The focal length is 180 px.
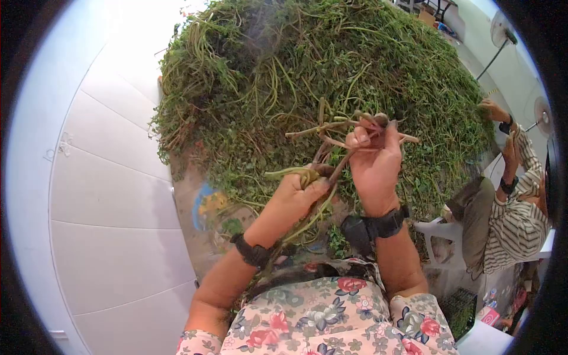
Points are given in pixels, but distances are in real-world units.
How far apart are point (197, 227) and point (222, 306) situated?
0.253m

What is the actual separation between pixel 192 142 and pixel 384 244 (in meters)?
0.549

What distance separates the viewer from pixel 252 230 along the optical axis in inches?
9.76

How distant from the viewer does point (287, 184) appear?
0.832 feet

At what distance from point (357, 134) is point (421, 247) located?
48.41 inches

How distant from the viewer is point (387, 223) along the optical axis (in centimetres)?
22.9

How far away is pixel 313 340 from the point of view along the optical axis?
151 mm

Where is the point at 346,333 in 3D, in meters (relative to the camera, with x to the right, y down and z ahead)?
(0.075, 0.179, 0.151)

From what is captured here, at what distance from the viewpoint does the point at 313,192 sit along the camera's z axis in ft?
0.820

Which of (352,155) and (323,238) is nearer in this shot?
(352,155)

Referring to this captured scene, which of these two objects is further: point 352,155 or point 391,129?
point 352,155

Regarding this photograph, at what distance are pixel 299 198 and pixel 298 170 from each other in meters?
0.047

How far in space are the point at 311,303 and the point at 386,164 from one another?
0.222m

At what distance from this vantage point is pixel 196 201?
45.6cm

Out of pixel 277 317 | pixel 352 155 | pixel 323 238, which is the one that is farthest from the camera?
pixel 323 238

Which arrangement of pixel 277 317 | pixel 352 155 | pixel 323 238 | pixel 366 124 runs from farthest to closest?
pixel 323 238 → pixel 352 155 → pixel 366 124 → pixel 277 317

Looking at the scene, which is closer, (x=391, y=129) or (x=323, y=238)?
(x=391, y=129)

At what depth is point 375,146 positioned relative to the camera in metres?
0.242

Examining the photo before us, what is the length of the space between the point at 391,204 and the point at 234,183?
0.350 metres

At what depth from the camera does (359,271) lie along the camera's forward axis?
1.029 ft

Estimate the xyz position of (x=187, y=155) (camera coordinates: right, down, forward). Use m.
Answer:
(-0.289, -0.083, 0.493)

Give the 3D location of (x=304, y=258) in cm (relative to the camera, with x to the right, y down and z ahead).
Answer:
(4.8, 17.1, 38.7)

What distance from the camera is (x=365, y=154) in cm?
24.3
